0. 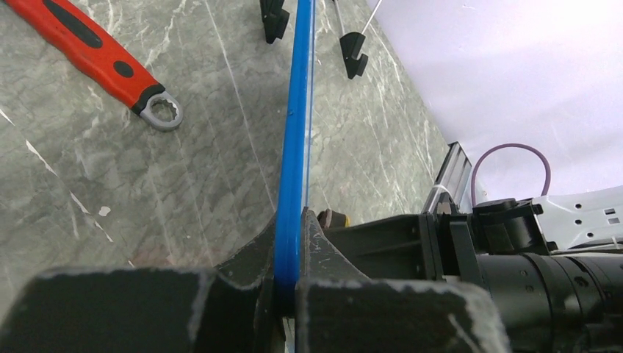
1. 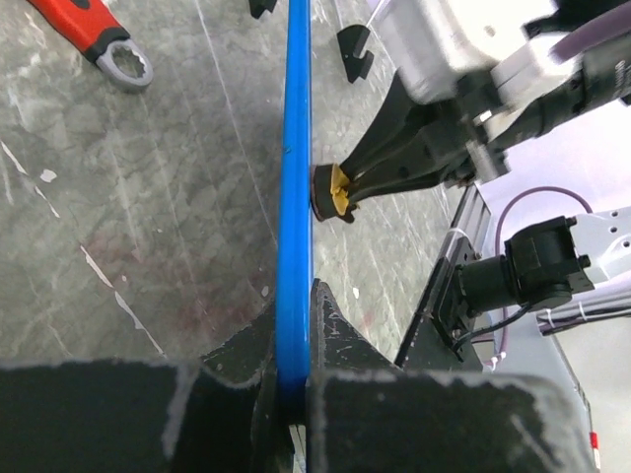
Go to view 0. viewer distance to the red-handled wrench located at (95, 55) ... 22.7 cm
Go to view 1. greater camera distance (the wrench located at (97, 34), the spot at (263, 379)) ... The wrench located at (97, 34)
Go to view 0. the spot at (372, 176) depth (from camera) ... 44.7 cm
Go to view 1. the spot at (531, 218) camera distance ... 74.9 cm
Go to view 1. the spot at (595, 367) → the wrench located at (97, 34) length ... 108.3 cm
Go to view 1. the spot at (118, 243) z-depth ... 22.4 cm
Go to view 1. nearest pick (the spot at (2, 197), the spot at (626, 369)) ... The spot at (2, 197)
